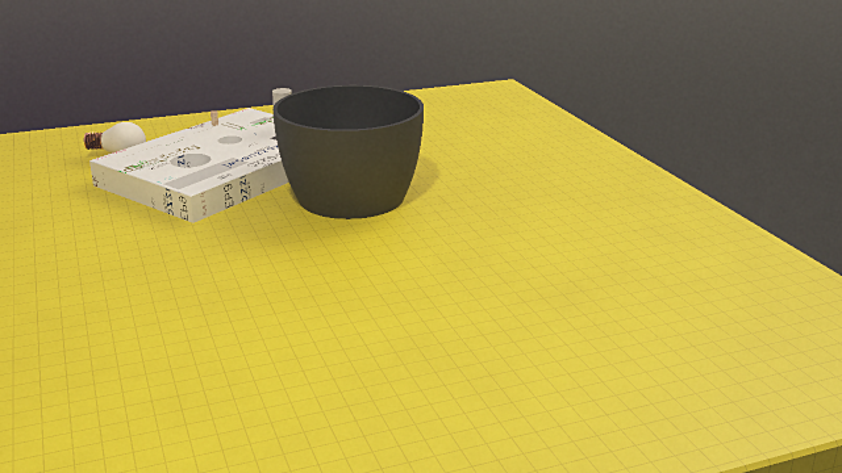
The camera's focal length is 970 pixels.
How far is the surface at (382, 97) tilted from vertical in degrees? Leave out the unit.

2

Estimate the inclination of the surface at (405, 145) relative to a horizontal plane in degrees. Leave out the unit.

85

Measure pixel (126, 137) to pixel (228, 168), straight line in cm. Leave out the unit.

10.9

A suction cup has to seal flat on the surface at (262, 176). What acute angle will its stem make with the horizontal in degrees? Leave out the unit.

1

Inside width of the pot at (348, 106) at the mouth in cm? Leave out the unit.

9.9

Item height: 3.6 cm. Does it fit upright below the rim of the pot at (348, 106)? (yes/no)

yes

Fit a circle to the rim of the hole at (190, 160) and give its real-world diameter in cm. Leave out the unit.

2.9

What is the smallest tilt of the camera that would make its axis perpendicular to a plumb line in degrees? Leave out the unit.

25

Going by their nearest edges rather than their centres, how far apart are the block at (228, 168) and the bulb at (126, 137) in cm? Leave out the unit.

1.2

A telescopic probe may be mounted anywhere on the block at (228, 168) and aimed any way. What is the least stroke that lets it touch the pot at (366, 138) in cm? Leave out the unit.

1.1

